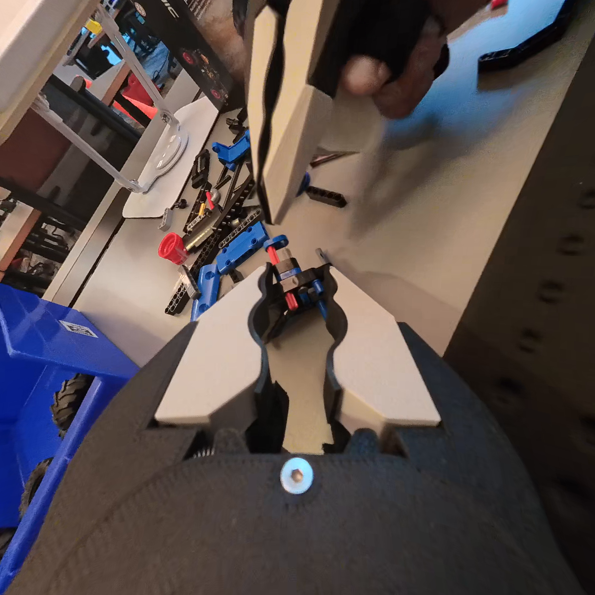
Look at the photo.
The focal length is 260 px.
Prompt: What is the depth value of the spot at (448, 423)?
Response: Roughly 2.4 inches.

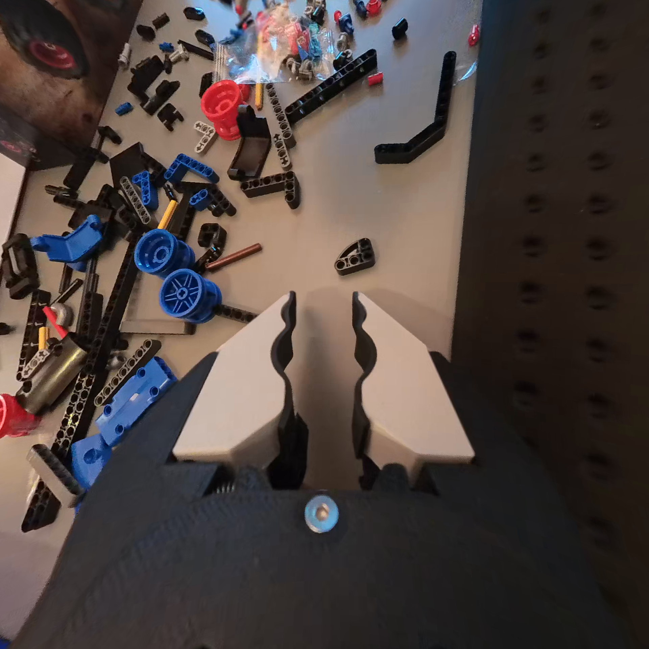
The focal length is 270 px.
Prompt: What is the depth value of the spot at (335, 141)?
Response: Roughly 7.2 inches.

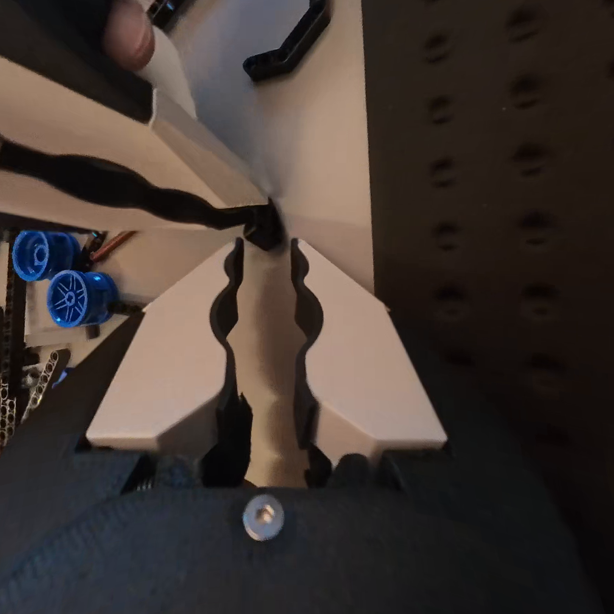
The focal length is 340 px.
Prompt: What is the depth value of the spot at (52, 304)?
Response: Roughly 6.7 inches.

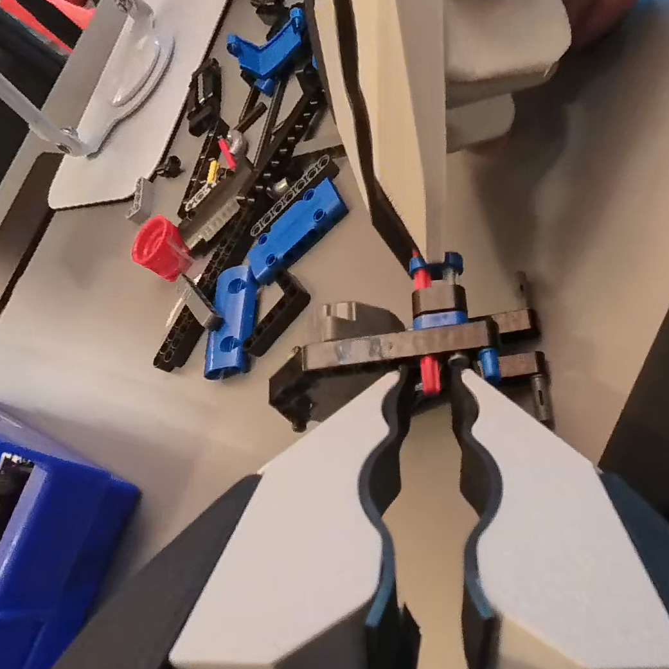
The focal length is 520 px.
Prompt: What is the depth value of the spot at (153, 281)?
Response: Roughly 14.0 inches.

